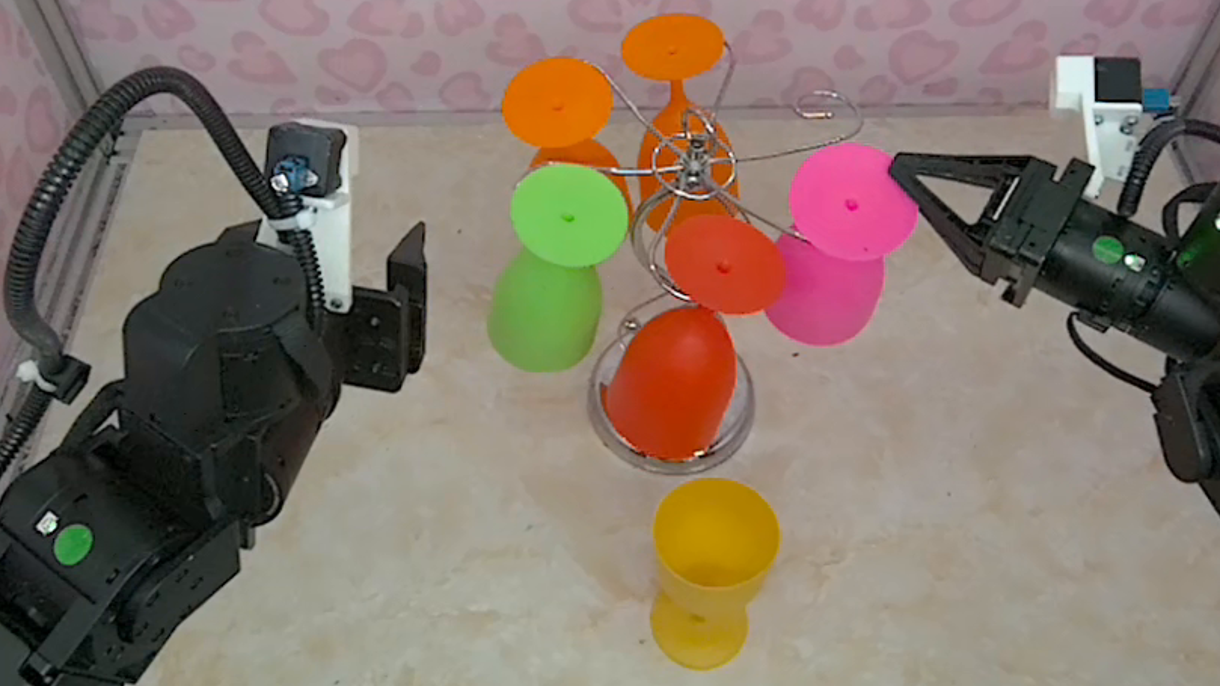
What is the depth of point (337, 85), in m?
1.237
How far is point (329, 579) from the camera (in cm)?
90.9
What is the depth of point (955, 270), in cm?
109.7
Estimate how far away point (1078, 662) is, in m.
0.865
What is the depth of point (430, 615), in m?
0.887
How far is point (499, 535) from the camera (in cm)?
93.0
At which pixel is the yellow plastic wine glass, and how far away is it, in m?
(718, 539), 0.768 m
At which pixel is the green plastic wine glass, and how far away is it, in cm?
(567, 219), 71.2 cm
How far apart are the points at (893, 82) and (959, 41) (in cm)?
8.2
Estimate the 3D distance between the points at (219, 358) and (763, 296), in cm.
33.4
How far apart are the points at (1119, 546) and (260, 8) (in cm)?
93.7
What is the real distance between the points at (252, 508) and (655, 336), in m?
0.336
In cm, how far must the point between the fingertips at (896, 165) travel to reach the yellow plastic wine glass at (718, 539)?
28.4
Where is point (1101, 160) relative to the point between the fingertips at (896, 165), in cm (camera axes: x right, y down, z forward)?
9.7, 0.0, -5.4
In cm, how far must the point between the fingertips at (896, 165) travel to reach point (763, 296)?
11.3
